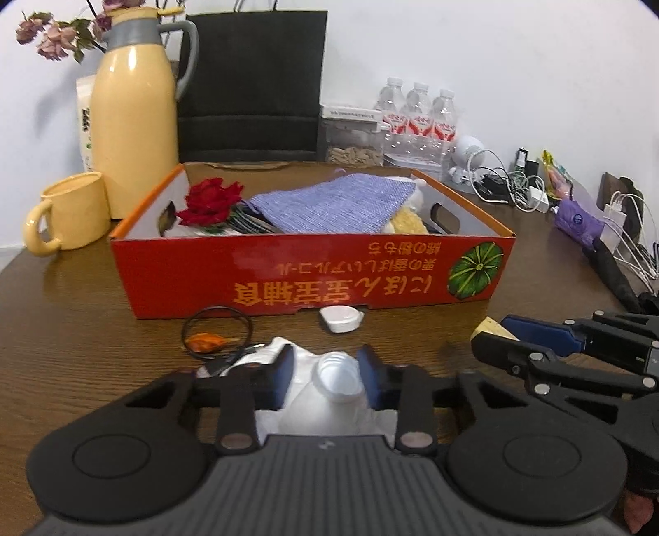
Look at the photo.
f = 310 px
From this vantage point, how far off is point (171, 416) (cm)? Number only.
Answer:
6.5
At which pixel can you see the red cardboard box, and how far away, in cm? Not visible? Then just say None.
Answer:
(312, 268), 21.2 centimetres
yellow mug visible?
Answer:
yes
